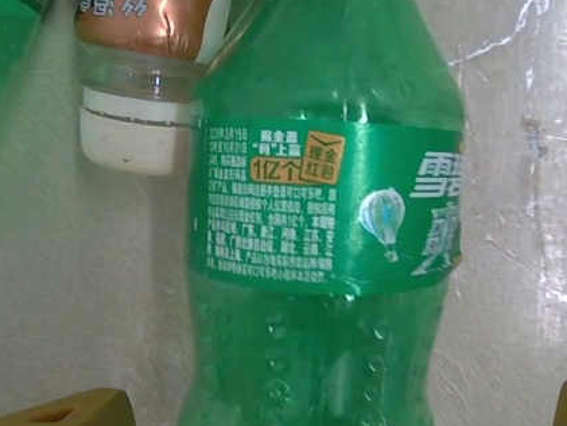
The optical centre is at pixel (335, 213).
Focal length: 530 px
(1) How far is the white-and-green label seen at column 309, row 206 from the fingertips along the camera's axes (x forward, y left, z up)? Express x, y, z in cm as the signed offset from the fingertips to it.
Solution: (-0.1, 0.5, 3.5)
(2) What would the camera-frame (x forward, y left, z up) coordinates of the green plastic bottle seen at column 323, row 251 be, in cm, if you shifted the origin to the gripper's fingertips?
Solution: (0.0, 0.3, 2.8)
